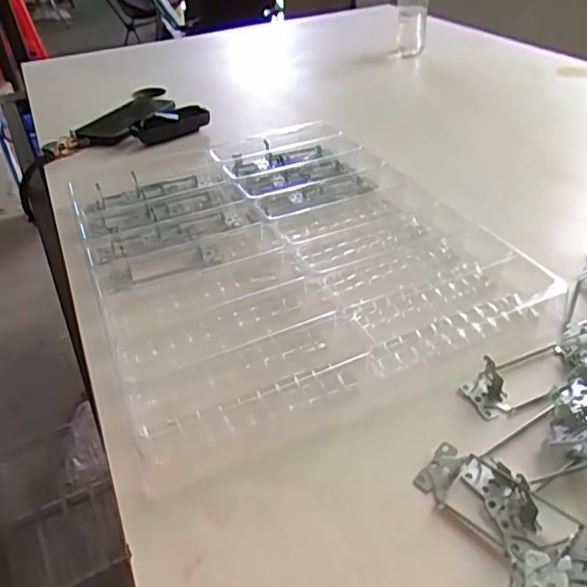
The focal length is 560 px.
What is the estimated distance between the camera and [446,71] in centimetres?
102.8

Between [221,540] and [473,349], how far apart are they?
22.4 cm

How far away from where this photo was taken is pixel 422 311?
0.464m

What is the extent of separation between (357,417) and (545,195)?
13.67 inches

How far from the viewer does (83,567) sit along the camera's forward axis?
1.060 m

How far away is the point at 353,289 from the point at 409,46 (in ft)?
2.238

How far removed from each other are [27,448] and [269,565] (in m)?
1.095

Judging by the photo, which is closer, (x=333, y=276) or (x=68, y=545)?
(x=333, y=276)

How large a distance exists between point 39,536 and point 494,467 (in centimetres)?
103.6

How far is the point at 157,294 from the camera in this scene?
0.513 meters

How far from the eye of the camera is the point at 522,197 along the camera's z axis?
1.922 ft

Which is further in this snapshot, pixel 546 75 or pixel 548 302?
pixel 546 75

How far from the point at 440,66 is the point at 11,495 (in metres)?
1.192

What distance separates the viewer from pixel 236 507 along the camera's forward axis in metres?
0.342

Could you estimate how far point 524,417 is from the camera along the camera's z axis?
1.225 ft

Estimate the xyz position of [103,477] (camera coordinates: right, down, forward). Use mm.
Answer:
(-400, 387, 1211)

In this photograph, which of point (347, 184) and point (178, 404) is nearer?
point (178, 404)

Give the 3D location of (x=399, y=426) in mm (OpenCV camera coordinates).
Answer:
(71, 89, 381)

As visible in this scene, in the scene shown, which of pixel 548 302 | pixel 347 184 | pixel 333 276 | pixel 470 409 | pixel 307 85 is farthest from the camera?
pixel 307 85

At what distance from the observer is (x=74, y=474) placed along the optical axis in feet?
3.981

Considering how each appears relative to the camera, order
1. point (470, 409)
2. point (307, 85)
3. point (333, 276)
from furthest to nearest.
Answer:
point (307, 85), point (333, 276), point (470, 409)

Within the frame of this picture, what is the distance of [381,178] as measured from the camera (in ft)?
2.018

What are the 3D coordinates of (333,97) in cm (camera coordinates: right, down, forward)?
(7.0, -34.4, 98.1)
